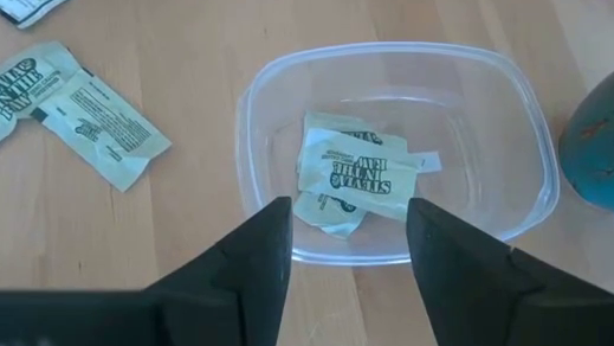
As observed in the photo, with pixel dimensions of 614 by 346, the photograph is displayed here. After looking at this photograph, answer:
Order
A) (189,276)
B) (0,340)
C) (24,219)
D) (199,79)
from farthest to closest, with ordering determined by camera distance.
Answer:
1. (199,79)
2. (24,219)
3. (189,276)
4. (0,340)

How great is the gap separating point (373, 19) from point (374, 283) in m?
0.16

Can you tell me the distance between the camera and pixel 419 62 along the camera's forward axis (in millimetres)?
226

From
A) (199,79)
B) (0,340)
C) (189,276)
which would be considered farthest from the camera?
(199,79)

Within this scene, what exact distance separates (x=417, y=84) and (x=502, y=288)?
0.19 m

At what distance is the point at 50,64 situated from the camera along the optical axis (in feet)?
0.64

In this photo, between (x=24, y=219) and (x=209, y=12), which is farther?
(x=209, y=12)

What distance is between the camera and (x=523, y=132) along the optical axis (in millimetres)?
238

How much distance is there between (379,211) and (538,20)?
0.634ft

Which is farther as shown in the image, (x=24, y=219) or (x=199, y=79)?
(x=199, y=79)

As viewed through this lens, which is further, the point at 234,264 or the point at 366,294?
the point at 366,294

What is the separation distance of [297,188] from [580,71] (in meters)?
0.21

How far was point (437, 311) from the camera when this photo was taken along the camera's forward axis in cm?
8.8

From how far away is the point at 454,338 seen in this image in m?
0.08

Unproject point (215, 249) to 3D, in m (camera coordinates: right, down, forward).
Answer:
(-0.017, 0.014, 0.073)

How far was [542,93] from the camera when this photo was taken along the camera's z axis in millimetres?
248

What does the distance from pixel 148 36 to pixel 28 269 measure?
0.425 feet

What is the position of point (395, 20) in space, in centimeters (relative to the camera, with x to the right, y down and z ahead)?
(5.7, -9.7, 24.2)

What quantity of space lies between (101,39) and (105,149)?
64 millimetres

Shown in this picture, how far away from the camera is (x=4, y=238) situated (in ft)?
0.57

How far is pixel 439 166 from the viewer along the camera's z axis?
0.727 ft

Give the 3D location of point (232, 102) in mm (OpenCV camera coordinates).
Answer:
(-41, -38, 210)

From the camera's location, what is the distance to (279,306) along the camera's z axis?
9.1 centimetres
